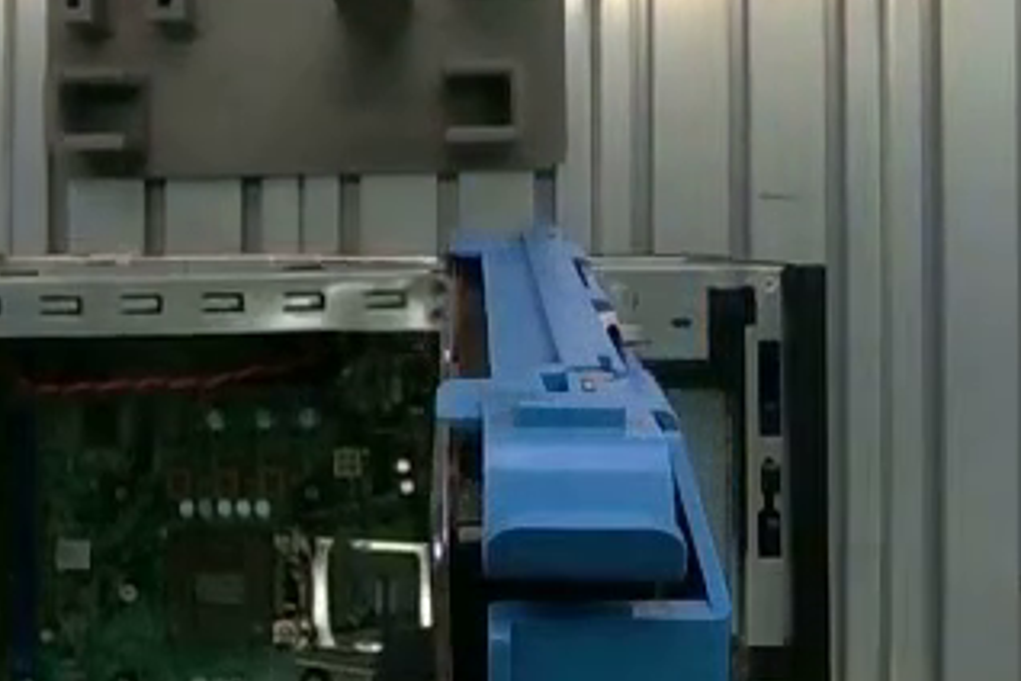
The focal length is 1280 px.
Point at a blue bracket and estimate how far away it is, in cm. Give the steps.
Pixel: (598, 554)
Endpoints: (483, 578), (713, 555)
Size in pixels = √((713 - 483)² + (578 - 555)²) = 231 px
Real size ≈ 2.1 cm
Distance = focal length · real size / size in pixels = 1280 · 2.1 / 231 = 11.6 cm
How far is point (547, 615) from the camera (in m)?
0.110
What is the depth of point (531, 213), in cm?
52.1
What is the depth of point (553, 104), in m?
0.517
